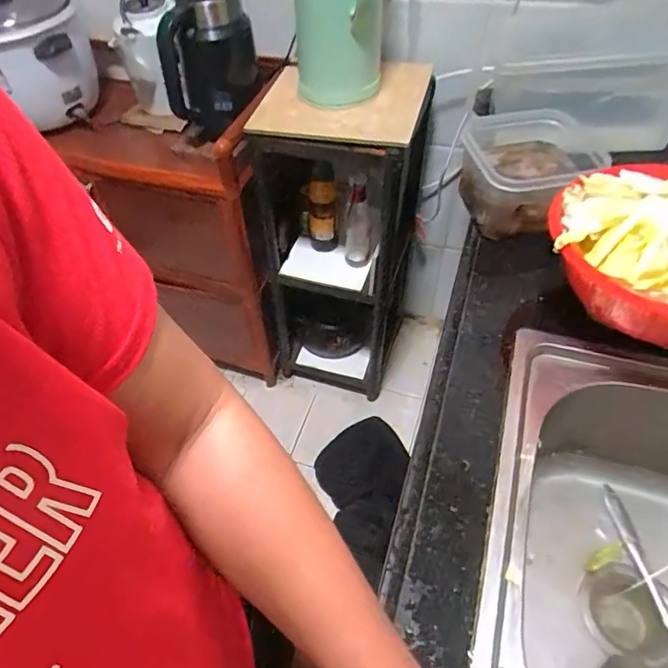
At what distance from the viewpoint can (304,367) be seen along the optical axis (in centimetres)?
147.6

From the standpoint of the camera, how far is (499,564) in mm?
460

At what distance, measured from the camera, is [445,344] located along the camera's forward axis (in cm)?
60.6

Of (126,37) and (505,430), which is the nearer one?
(505,430)

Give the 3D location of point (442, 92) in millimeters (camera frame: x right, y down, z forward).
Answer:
(228, -514, 1122)

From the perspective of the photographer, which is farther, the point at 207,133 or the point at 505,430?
the point at 207,133

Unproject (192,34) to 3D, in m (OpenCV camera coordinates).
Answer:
(-0.260, -0.545, 0.926)

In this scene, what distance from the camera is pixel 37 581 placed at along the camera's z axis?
0.154 metres

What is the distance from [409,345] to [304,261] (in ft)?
1.799

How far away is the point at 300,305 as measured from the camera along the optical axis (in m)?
1.337

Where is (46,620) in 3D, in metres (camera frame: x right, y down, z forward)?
(-0.094, 0.094, 0.158)

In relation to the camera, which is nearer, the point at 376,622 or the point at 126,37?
the point at 376,622

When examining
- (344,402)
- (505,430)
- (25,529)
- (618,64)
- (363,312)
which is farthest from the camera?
(344,402)

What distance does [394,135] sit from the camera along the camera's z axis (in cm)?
87.6

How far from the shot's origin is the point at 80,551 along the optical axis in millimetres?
165

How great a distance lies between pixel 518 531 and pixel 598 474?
27.2 centimetres

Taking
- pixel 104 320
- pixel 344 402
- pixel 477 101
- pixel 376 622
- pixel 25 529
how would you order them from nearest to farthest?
pixel 25 529 → pixel 104 320 → pixel 376 622 → pixel 477 101 → pixel 344 402

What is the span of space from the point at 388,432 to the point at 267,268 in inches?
21.84

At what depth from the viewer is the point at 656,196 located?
57.4 cm

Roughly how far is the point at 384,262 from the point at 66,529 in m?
1.128

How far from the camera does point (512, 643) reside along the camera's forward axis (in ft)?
1.405

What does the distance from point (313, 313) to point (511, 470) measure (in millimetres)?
883

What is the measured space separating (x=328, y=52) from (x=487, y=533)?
858 millimetres
